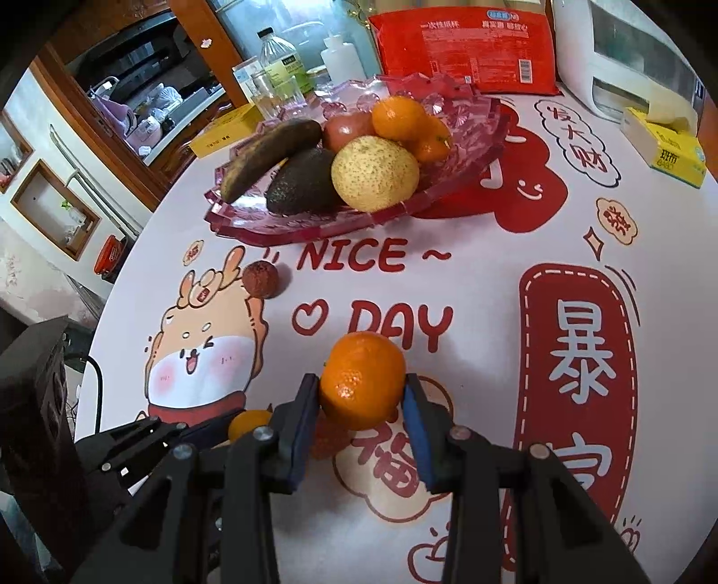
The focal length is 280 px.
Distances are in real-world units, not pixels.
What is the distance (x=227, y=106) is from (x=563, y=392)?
198.7 cm

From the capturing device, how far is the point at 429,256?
0.645 feet

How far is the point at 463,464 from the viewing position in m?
0.066

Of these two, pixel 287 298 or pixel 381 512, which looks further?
pixel 287 298

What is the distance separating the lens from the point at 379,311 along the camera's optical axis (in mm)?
189

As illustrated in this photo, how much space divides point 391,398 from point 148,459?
0.148 meters

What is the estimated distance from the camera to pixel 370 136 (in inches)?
6.67

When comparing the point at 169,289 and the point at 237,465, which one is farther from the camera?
the point at 169,289

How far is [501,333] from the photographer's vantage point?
0.157 metres

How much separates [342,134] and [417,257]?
141mm

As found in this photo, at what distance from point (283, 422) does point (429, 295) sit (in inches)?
5.15

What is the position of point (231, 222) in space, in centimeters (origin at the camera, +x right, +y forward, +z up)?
(-9.6, 18.2, 6.5)

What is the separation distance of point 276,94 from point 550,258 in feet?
1.860

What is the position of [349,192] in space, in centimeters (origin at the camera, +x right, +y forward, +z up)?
(-0.8, 18.4, 8.3)

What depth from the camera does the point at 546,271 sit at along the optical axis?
0.535 feet

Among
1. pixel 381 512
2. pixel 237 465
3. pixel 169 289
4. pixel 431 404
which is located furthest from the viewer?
pixel 169 289

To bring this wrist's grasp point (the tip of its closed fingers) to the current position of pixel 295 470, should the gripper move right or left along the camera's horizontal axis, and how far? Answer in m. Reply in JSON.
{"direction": "left", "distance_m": 0.020}

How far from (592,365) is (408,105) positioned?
215 millimetres

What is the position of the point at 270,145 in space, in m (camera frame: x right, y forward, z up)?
(-0.072, 0.184, 0.132)

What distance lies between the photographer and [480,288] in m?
0.174

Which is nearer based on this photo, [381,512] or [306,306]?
[381,512]

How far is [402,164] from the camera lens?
0.560 ft

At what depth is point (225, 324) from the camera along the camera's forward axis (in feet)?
0.746

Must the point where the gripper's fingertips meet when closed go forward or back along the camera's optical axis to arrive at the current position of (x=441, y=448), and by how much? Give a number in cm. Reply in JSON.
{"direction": "back", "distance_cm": 5.5}

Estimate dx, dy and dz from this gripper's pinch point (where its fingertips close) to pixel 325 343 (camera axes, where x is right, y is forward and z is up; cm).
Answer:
(-2.6, 6.1, 1.2)

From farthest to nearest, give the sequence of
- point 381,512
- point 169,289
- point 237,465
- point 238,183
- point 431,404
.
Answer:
1. point 169,289
2. point 238,183
3. point 381,512
4. point 431,404
5. point 237,465

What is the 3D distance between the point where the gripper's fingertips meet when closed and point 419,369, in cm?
5.0
